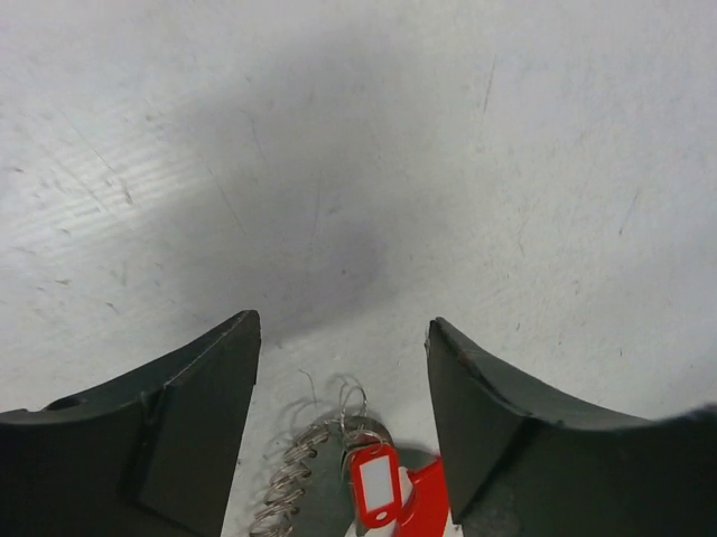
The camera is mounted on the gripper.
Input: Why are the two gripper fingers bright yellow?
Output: They're black, not yellow.
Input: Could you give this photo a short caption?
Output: Robot gripper above a scuffed pale surface
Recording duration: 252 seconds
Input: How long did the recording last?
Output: The recording lasted 252 seconds.
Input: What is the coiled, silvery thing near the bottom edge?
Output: It looks like a coil of metal wire, similar to a spring or a spiral binding.
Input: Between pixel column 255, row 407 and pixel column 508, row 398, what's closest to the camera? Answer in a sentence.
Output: Pixel column 508, row 398 sits closer.
